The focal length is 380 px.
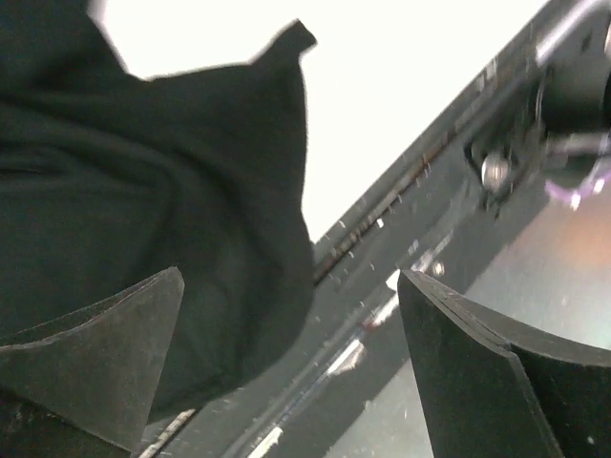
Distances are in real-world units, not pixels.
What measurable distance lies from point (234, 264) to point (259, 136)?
88mm

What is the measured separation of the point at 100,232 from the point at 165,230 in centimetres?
3.7

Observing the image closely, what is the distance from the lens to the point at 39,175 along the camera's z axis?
0.20 m

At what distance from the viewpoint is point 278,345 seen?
28.7 centimetres

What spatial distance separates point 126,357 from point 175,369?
0.17 metres

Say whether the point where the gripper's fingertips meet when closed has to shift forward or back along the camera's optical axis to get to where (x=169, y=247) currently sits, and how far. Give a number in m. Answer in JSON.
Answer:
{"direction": "forward", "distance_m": 0.087}

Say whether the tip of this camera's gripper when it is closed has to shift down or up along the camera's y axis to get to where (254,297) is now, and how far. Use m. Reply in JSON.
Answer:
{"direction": "down", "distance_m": 0.027}

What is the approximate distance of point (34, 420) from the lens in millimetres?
69

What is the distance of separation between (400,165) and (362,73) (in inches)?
2.94

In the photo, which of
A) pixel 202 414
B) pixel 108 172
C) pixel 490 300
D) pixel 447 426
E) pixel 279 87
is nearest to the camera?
pixel 447 426

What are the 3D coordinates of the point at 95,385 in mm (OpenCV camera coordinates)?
(-51, 37, 89)

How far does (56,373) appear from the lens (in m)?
0.07

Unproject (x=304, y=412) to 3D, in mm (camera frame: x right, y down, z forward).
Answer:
(-3, 150, 311)

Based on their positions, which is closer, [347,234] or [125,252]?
[125,252]

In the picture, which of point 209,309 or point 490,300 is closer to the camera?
point 209,309

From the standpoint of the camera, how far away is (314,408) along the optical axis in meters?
0.31

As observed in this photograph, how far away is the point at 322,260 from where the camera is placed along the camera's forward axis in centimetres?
28.6

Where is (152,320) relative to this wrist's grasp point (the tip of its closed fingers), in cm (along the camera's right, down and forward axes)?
(-4.5, 1.0, -2.7)

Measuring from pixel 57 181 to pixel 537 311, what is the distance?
444 mm

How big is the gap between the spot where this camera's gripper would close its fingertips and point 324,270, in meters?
0.14

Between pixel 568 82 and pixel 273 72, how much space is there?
9.52 inches

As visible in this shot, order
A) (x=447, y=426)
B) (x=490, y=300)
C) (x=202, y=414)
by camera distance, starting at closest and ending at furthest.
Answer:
(x=447, y=426), (x=202, y=414), (x=490, y=300)

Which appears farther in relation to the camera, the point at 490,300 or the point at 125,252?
the point at 490,300

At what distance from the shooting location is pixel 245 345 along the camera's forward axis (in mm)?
276

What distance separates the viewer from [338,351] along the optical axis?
31.1 centimetres

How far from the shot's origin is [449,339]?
0.336 feet

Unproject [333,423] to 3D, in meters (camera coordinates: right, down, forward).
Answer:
(0.022, 0.166, 0.324)
